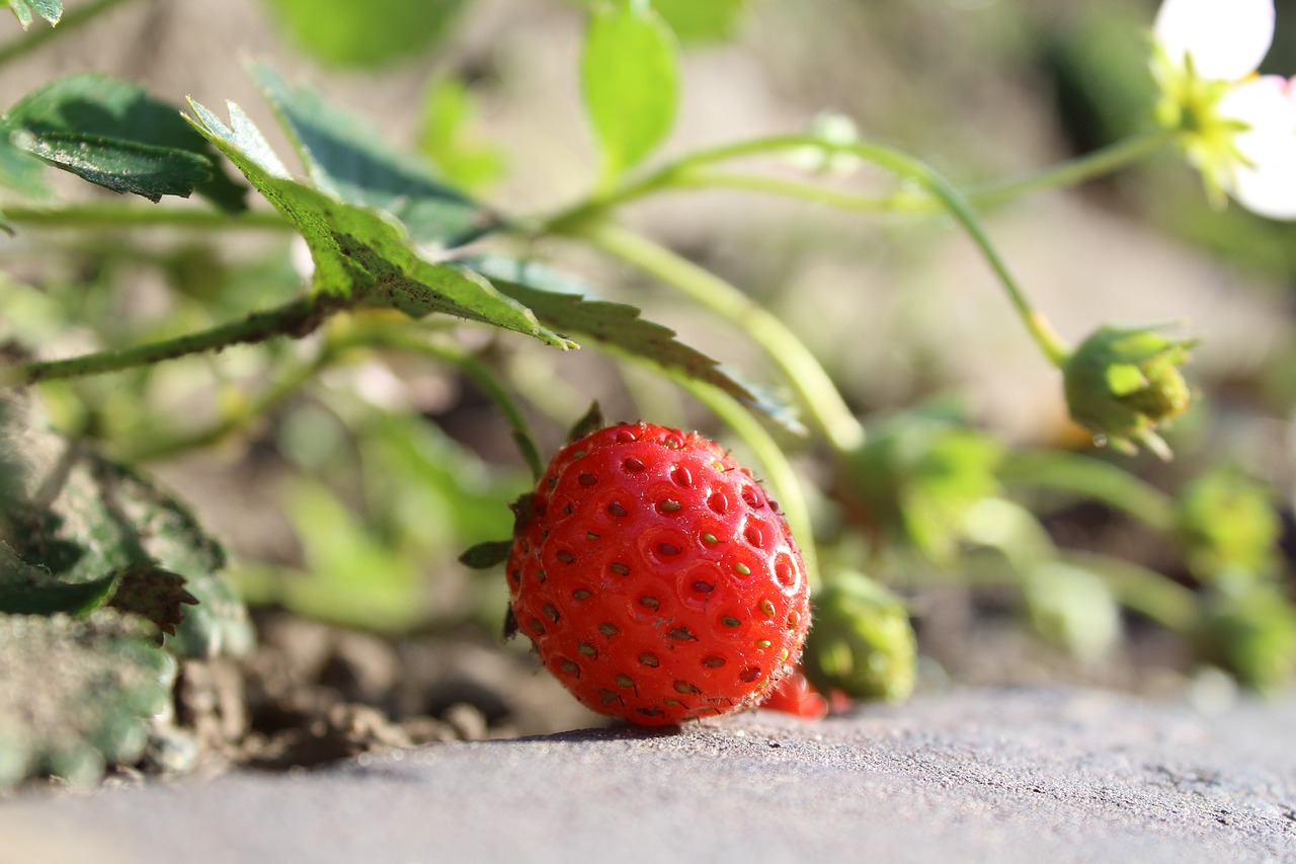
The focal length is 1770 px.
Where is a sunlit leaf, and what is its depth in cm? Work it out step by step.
Position in the image: (365, 245)
Edge pixels: (190, 121), (569, 346)
Apparent span = sqrt((569 - 190)^2 + (346 - 121)^2) = 441 px
True span ≈ 3.3 cm
Distance = focal length * true span / apparent span = 1770 * 3.3 / 441 = 13.2 cm
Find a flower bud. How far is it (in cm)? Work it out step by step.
Position in the image: (1128, 386)
Edge pixels: (1083, 341), (1169, 457)
Apparent span = sqrt((1169 - 1083)^2 + (457 - 341)^2) = 144 px
True span ≈ 1.3 cm
Distance = focal length * true span / apparent span = 1770 * 1.3 / 144 = 16.0 cm
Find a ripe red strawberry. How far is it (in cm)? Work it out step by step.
Position in the image: (657, 576)
Edge pixels: (551, 462), (768, 691)
Apparent span = sqrt((768 - 551)^2 + (691 - 462)^2) = 315 px
True span ≈ 2.5 cm
Distance = focal length * true span / apparent span = 1770 * 2.5 / 315 = 14.0 cm
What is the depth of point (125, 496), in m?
0.154
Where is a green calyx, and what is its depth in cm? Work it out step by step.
Position in the image: (1198, 123)
Edge pixels: (1162, 51), (1223, 203)
Apparent span = sqrt((1223 - 1162)^2 + (203 - 51)^2) = 164 px
True span ≈ 1.7 cm
Distance = focal length * true span / apparent span = 1770 * 1.7 / 164 = 18.3 cm
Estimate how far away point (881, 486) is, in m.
0.194
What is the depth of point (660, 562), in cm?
13.9
